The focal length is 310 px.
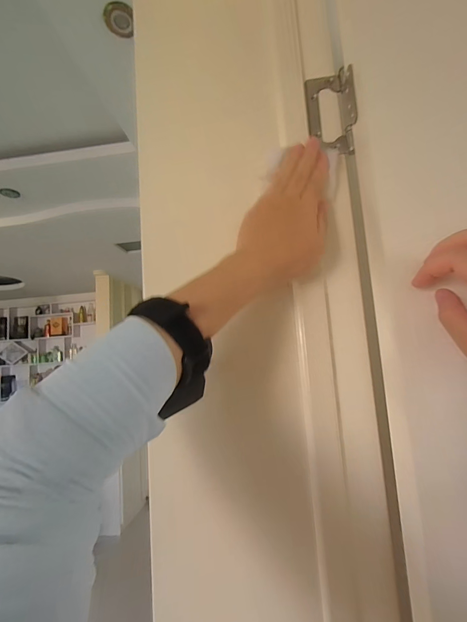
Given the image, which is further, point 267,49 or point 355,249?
point 267,49

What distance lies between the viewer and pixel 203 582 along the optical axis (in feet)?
1.077

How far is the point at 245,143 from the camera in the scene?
375mm

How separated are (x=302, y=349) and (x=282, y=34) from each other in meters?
0.377

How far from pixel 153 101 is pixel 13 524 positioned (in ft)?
1.409

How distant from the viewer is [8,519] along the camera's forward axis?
0.145 metres

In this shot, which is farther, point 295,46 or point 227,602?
point 295,46

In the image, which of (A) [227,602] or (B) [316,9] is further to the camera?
(B) [316,9]

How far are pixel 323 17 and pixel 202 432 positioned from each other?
20.01 inches

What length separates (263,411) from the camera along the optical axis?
34.3 centimetres

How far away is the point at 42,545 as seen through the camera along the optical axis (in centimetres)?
14.4

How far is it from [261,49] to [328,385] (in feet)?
1.325

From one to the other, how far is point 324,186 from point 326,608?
418 mm

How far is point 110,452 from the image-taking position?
186mm

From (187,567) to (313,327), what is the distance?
0.923 feet

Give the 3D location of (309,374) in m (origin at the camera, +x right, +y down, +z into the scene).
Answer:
(0.079, 0.066, 0.327)

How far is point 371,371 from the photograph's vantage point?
32.8 centimetres

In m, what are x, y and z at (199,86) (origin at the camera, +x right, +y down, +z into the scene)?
(-0.042, -0.279, 0.391)

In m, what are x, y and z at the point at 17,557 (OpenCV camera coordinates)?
(-0.093, 0.106, 0.135)

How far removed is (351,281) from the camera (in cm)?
34.1

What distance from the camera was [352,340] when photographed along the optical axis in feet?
1.095
